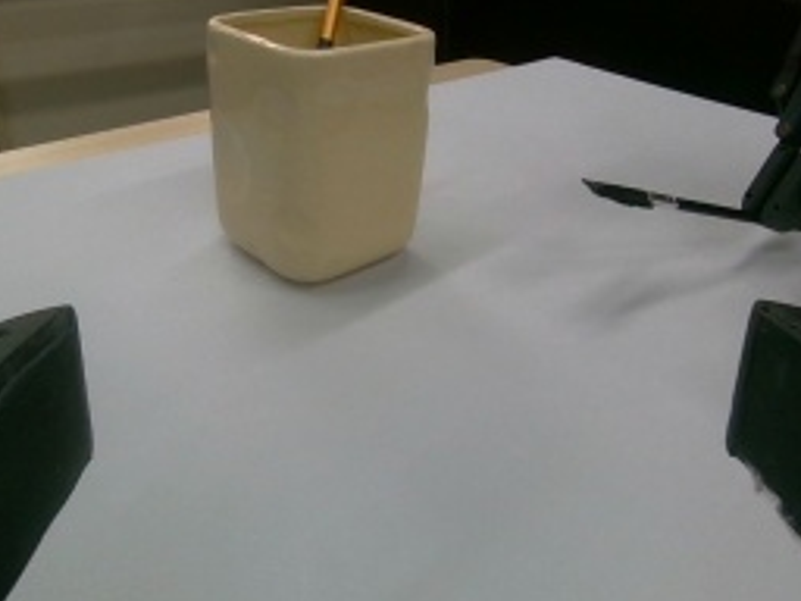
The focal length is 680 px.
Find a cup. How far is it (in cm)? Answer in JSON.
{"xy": [320, 111], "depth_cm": 26.7}
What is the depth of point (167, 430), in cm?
23.6
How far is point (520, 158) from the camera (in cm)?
46.3
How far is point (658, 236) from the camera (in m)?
0.37
